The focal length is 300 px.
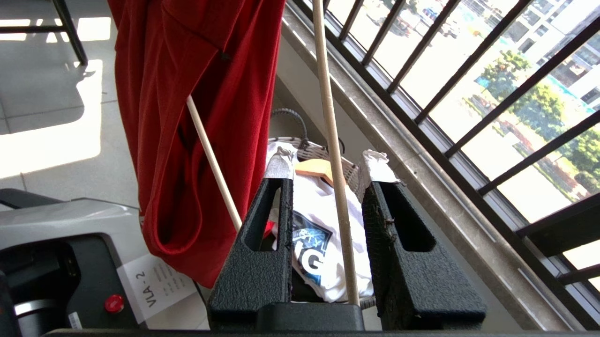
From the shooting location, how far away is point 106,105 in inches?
38.92

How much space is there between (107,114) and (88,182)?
0.866 feet

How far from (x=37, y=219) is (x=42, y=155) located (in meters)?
0.436

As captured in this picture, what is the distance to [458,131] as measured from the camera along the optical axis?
2.669 feet

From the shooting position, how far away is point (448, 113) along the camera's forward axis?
2.682 feet

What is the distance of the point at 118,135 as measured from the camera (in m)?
0.937

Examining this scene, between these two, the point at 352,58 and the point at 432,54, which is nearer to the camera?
the point at 432,54

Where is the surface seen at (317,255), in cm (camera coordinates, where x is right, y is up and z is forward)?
(2.3, -14.6, 53.5)

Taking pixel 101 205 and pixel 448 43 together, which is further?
pixel 448 43

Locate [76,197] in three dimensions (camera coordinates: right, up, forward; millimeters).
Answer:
(-606, -65, 792)

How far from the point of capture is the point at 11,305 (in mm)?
323

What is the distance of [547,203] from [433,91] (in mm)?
393

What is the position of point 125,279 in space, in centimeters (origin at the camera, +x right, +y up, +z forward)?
(-30.2, -18.1, 50.6)

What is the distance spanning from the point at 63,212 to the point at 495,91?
0.943 meters

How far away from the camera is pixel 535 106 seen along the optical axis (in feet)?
2.140

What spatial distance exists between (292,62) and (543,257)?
0.951 m

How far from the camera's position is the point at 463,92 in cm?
76.5

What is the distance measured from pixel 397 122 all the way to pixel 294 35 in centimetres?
47.8

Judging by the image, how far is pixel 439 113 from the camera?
83.6 centimetres

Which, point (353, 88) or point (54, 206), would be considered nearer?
point (54, 206)

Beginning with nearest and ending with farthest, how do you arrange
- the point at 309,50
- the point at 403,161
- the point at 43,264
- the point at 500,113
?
1. the point at 43,264
2. the point at 500,113
3. the point at 403,161
4. the point at 309,50

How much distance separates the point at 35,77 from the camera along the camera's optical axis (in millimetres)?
969

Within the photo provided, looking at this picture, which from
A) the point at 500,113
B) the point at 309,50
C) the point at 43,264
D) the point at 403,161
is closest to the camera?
the point at 43,264
